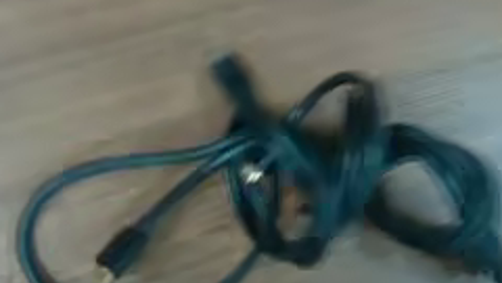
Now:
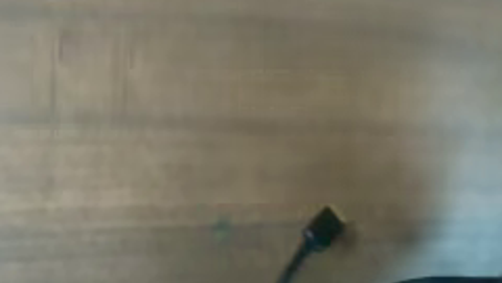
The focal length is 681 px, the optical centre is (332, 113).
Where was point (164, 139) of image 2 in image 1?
[4, 214]
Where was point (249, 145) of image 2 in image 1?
[115, 186]
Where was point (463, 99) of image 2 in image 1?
[373, 44]
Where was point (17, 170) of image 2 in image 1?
out of view
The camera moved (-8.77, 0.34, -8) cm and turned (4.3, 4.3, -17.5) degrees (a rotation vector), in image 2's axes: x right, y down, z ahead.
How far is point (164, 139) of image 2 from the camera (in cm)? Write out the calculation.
Match in image 1: (4, 214)
Lens distortion: small
Corrected for the turn = (4, 214) rotated by (-4.3, -4.3, 17.5) degrees = (-88, 154)
Shift in x = -88 − 164 = -252 px
Pixels from centre = -88 − 332 = -420 px
Depth = (focal length × move right − pixels from centre × move ahead) ÷ shift = (681 × (-8.77) − (-420) × (-8)) ÷ (-252) = (-5972.37 − 3360) ÷ (-252) = -9332.37 ÷ (-252) = 37.0 cm
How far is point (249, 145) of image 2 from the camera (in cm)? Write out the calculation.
Match in image 1: (115, 186)
Lens distortion: small
Corrected for the turn = (115, 186) rotated by (-4.3, -4.3, 17.5) degrees = (36, 161)
Shift in x = 36 − 249 = -213 px
Pixels from centre = 36 − 332 = -296 px
Depth = (focal length × move right − pixels from centre × move ahead) ÷ shift = (681 × (-8.77) − (-296) × (-8)) ÷ (-213) = (-5972.37 − 2368) ÷ (-213) = -8340.37 ÷ (-213) = 39.2 cm
